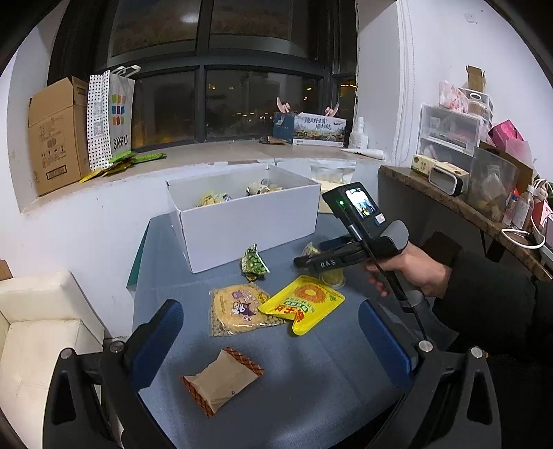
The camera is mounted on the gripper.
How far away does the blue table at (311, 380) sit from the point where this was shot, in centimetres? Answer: The depth is 20.4 centimetres.
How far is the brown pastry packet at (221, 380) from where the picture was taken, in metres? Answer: Estimated at 0.186 metres.
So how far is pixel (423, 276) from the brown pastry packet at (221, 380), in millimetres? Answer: That's roughly 271 millimetres.
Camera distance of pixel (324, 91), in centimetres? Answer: About 101.5 centimetres from the camera.
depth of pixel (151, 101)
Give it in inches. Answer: Approximately 29.7 inches.
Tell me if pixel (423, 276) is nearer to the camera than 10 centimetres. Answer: no
